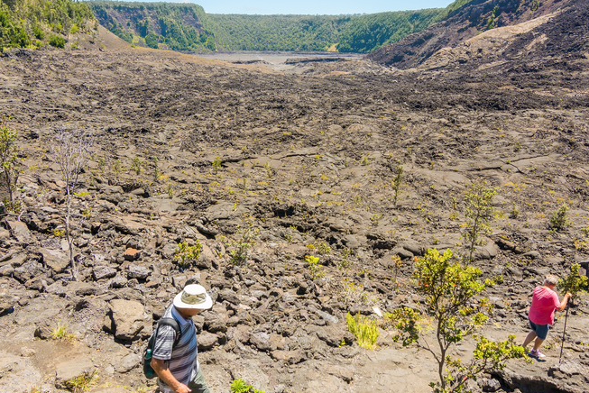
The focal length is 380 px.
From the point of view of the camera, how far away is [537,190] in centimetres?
1277

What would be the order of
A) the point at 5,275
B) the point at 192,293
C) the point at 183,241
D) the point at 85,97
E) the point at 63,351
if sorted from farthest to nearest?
the point at 85,97 → the point at 183,241 → the point at 5,275 → the point at 63,351 → the point at 192,293

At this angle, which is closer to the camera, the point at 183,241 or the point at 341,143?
the point at 183,241

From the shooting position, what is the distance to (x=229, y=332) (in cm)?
586

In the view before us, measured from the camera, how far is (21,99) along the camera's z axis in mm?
21442

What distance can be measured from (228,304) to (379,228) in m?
5.53

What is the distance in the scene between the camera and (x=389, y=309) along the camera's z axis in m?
7.16

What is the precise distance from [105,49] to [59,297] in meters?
48.3

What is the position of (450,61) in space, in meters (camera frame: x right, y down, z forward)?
(17.63, -15.14, 41.11)

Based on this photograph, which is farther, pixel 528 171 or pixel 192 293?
pixel 528 171

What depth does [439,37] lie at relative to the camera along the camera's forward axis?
59.0m

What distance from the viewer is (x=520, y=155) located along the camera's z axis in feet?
50.6

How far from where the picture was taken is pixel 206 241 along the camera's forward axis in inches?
361

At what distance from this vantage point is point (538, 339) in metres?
5.30

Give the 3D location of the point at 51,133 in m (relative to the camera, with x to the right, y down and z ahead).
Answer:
(-9.05, -2.39, 15.45)

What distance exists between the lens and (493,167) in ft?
48.4

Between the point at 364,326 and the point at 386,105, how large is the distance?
18.8 m

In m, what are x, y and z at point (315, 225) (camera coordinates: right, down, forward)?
(0.63, 0.80, 10.57)

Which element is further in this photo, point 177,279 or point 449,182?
point 449,182

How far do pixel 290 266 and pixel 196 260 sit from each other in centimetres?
199

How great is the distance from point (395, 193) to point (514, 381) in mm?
8534

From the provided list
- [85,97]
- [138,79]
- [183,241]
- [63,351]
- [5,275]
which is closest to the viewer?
[63,351]

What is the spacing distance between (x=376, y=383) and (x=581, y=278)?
150 inches
